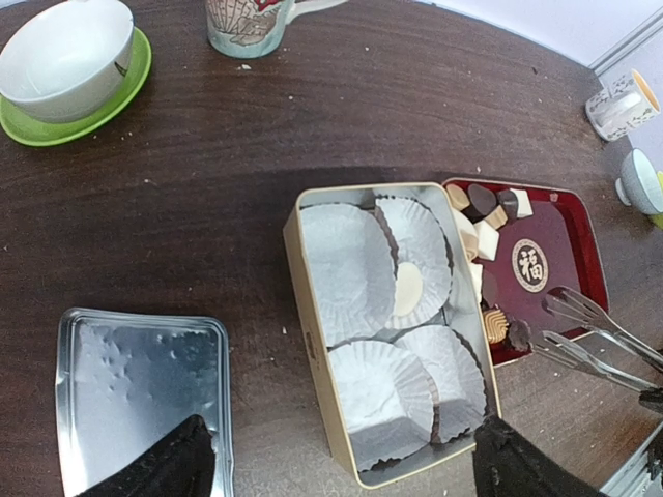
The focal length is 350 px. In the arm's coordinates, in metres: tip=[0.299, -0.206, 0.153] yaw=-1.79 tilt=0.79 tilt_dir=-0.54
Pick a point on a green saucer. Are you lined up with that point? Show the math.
Green saucer: at (95, 122)
Where the gripper would land, going straight down: (280, 399)
Error right in the image ≈ -0.167 m
Error up in the image ≈ 0.187 m
Image right, in the arm's axes = (cos(yaw), sin(yaw)) = (cos(-1.79), sin(-1.79)) = (-0.217, -0.976)
Image up, in the arm's axes = (-sin(yaw), cos(yaw)) = (0.976, -0.217)
Move = error right · image right + error up · image up = -0.167 · (-0.217, -0.976) + 0.187 · (0.976, -0.217) = (0.219, 0.122) m
Target = tip + move = (0.299, -0.206) + (0.219, 0.122) = (0.518, -0.084) m
Length of the move = √(0.219² + 0.122²) = 0.251 m
Lined up (within 0.02 m)? 0.251 ≥ 0.02, so no
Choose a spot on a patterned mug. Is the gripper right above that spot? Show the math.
Patterned mug: at (243, 23)
Where the gripper would land, going straight down: (280, 399)
Error right in the image ≈ -0.063 m
Error up in the image ≈ 0.284 m
Image right, in the arm's axes = (cos(yaw), sin(yaw)) = (cos(-1.79), sin(-1.79)) = (-0.217, -0.976)
Image up, in the arm's axes = (-sin(yaw), cos(yaw)) = (0.976, -0.217)
Move = error right · image right + error up · image up = -0.063 · (-0.217, -0.976) + 0.284 · (0.976, -0.217) = (0.291, 0.000) m
Target = tip + move = (0.299, -0.206) + (0.291, 0.000) = (0.590, -0.206) m
Length of the move = √(0.291² + 0.000²) = 0.291 m
Lined up (within 0.02 m)? 0.291 ≥ 0.02, so no
